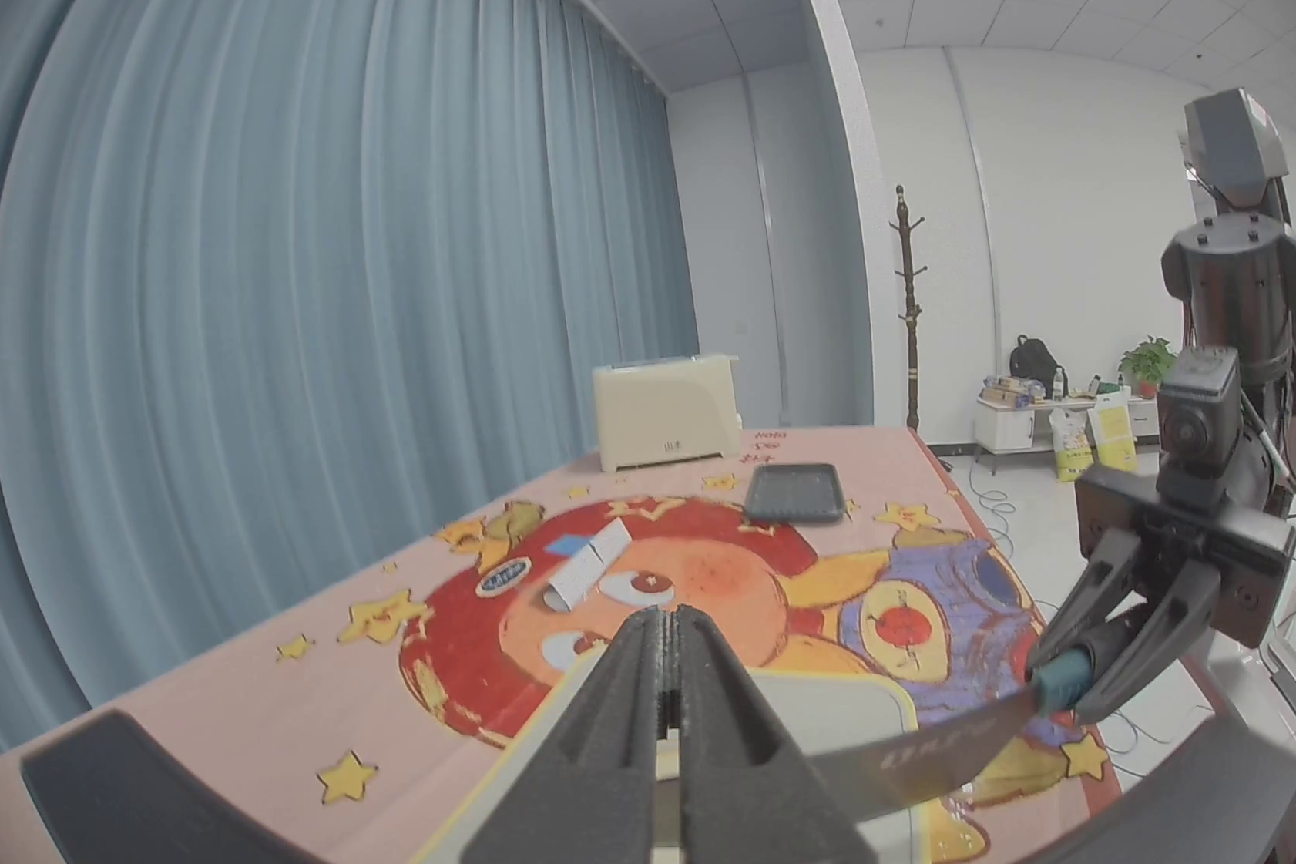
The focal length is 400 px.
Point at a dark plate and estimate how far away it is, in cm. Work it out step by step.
Pixel: (795, 490)
Edge pixels: (746, 494), (843, 494)
Span in the image = 843 - 746 = 97 px
Real span ≈ 11.1 cm
Depth = focal length · real span / span in the image = 400 · 11.1 / 97 = 45.8 cm
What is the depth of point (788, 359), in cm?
276.5
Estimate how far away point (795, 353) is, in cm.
273.6
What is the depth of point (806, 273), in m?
2.60
